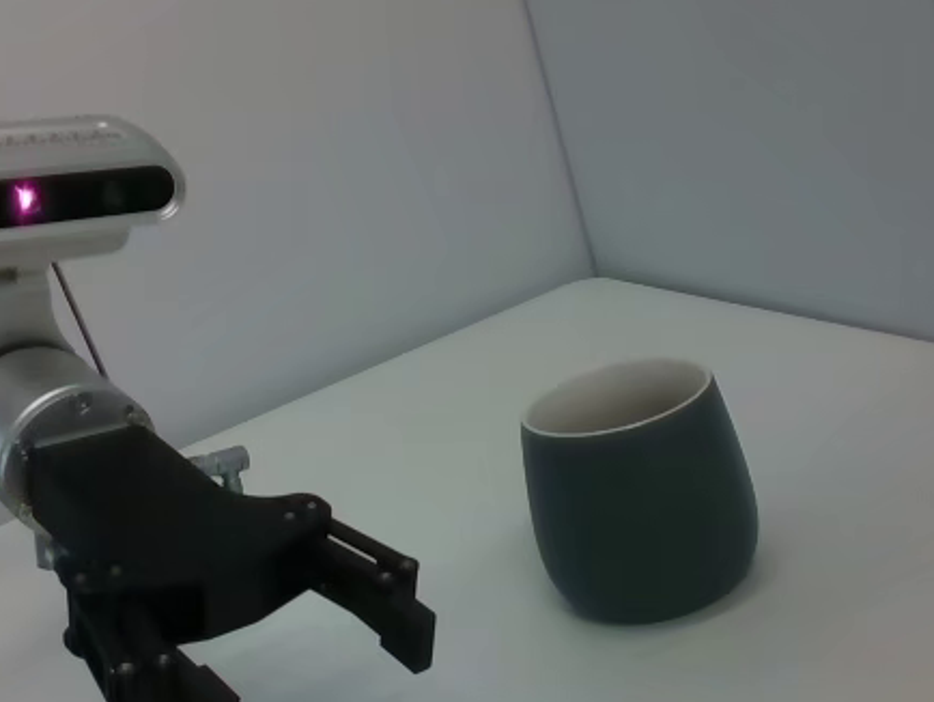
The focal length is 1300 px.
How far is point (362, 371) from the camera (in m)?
0.954
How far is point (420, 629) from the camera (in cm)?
43.4
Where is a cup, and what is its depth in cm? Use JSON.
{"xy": [638, 479], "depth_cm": 49.9}
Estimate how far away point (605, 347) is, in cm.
84.7
